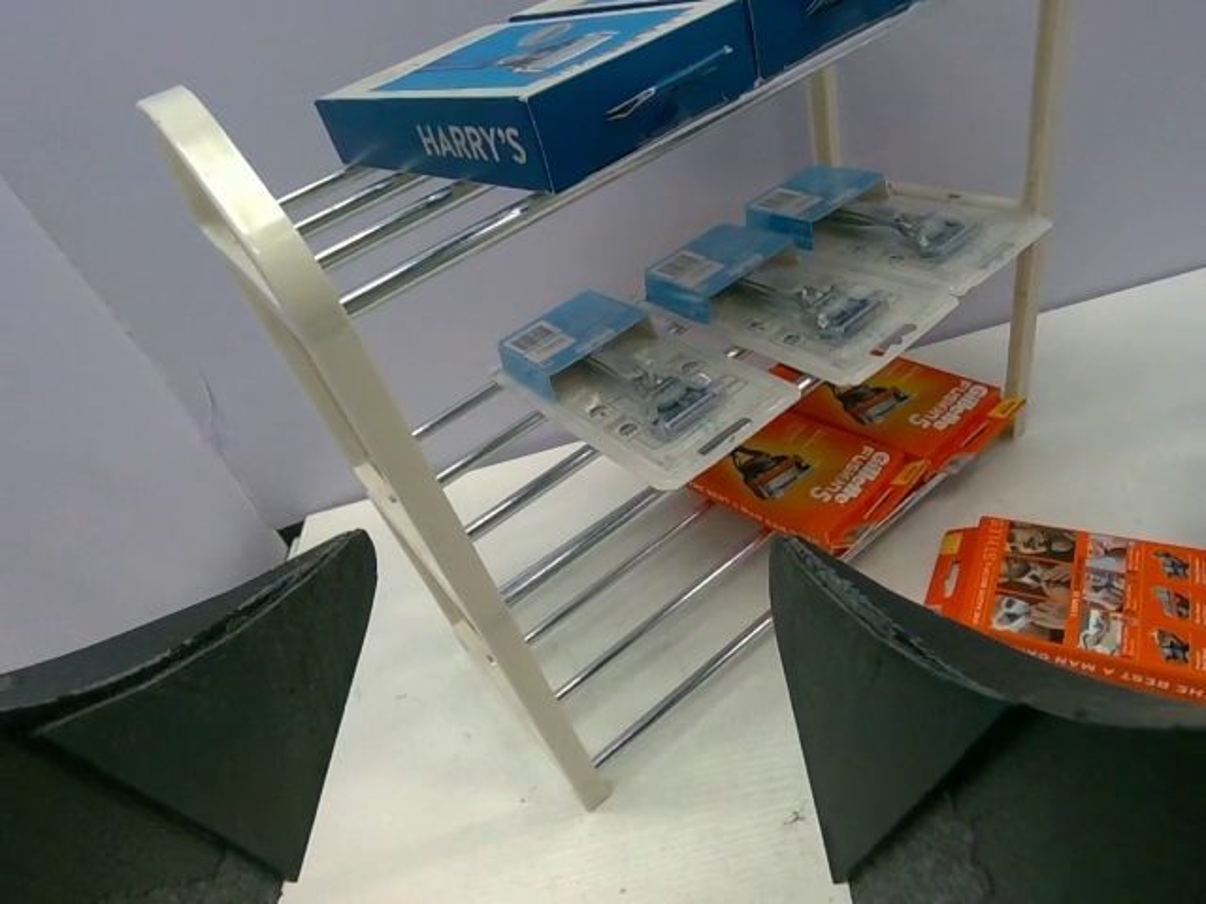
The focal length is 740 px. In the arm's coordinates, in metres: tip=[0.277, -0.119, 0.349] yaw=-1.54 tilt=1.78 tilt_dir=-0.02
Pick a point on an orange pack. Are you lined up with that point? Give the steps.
Orange pack: at (1107, 607)
Going straight down, the gripper lands: below the image
Gap right in the image ≈ 0.239 m
Gap up in the image ≈ 0.189 m
Image right, in the arm's axes = (cos(yaw), sin(yaw)) = (cos(-1.54), sin(-1.54)) = (0.031, -1.000)
Image up, in the arm's axes = (-sin(yaw), cos(yaw)) = (1.000, 0.031)
Move = gap right × image right + gap up × image up = 0.239 × (0.031, -1.000) + 0.189 × (1.000, 0.031) = (0.196, -0.233) m
Target = tip + move = (0.277, -0.119) + (0.196, -0.233) = (0.473, -0.352) m
Length of the move = √(0.196² + (-0.233)²) = 0.304 m
Lined up (within 0.02 m)? 0.304 ≥ 0.02, so no
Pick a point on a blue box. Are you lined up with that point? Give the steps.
Blue box: at (521, 104)
Going straight down, the gripper lands: below the image
Gap right in the image ≈ -0.011 m
Gap up in the image ≈ 0.160 m
Image right, in the arm's axes = (cos(yaw), sin(yaw)) = (cos(-1.54), sin(-1.54)) = (0.031, -1.000)
Image up, in the arm's axes = (-sin(yaw), cos(yaw)) = (1.000, 0.031)
Move = gap right × image right + gap up × image up = -0.011 × (0.031, -1.000) + 0.160 × (1.000, 0.031) = (0.160, 0.016) m
Target = tip + move = (0.277, -0.119) + (0.160, 0.016) = (0.437, -0.103) m
Length of the move = √(0.160² + 0.016²) = 0.161 m
Lined up (within 0.02 m)? 0.161 ≥ 0.02, so no
